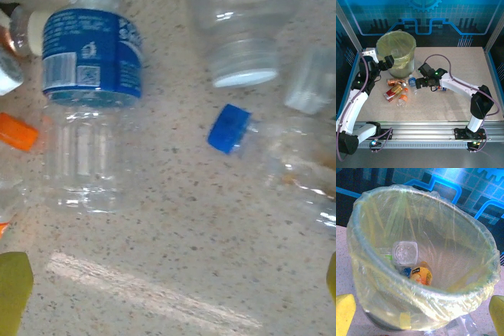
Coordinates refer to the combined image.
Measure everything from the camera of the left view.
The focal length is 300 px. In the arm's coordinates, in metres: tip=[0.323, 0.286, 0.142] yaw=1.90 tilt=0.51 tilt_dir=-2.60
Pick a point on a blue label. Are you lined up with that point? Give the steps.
Blue label: pixel (90, 51)
Spot straight below the gripper: (198, 209)
Offset right in the picture ≈ -0.056 m
Offset up in the picture ≈ 0.096 m
Picture right, in the arm's axes = (cos(yaw), sin(yaw)) = (cos(1.90), sin(1.90)) = (-0.323, 0.946)
Picture up, in the arm's axes = (-sin(yaw), cos(yaw)) = (-0.946, -0.323)
Move = offset right * picture right + offset up * picture up = -0.056 * (-0.323, 0.946) + 0.096 * (-0.946, -0.323) = (-0.073, -0.084) m
New position = tip + move = (0.323, 0.286) + (-0.073, -0.084) = (0.250, 0.202) m
Distance to move = sqrt((-0.073)^2 + (-0.084)^2) = 0.111 m
Lined up (within 0.02 m)? 0.111 >= 0.02, so no
